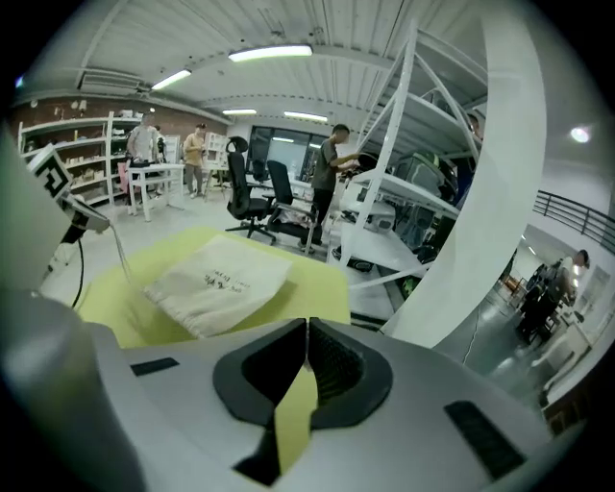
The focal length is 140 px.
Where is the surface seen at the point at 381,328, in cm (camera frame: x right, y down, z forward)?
(52.7, 58.4, 91.2)

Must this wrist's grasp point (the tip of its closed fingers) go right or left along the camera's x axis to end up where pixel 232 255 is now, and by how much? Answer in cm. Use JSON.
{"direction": "left", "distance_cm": 20.5}

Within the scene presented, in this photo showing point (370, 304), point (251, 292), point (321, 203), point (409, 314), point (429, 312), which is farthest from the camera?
point (321, 203)

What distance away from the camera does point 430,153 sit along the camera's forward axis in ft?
1.796

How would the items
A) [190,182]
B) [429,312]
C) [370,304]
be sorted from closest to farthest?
[429,312], [370,304], [190,182]

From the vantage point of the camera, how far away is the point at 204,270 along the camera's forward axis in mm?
310

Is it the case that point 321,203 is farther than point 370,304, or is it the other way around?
point 321,203

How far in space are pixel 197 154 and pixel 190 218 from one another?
1.634 m

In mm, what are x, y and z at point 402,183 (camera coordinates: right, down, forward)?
(410, -282, 540)

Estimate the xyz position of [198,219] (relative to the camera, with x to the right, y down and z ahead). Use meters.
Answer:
(-1.745, -0.446, 1.974)

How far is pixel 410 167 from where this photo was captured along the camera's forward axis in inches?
23.89

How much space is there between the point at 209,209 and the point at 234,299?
282.9cm

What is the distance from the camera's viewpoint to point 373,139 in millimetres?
1097

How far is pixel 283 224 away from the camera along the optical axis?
133.0 centimetres

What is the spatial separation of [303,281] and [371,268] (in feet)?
3.967

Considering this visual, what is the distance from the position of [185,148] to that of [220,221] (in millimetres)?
1991

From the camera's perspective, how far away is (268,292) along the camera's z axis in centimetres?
30.8

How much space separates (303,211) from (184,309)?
1.009m

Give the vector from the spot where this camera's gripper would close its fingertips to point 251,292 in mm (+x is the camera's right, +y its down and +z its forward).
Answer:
(-118, 46, 193)

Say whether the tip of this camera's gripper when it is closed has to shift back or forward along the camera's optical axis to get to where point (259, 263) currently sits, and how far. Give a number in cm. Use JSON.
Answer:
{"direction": "forward", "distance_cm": 27.1}

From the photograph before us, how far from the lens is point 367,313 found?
97.0 centimetres

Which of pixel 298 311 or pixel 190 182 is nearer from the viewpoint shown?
pixel 298 311

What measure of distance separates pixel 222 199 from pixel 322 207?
103.92 inches

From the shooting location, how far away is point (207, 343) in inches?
2.37

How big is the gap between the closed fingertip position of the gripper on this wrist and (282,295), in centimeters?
24.3

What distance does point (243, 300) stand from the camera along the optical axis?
278 millimetres

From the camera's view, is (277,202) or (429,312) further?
(277,202)
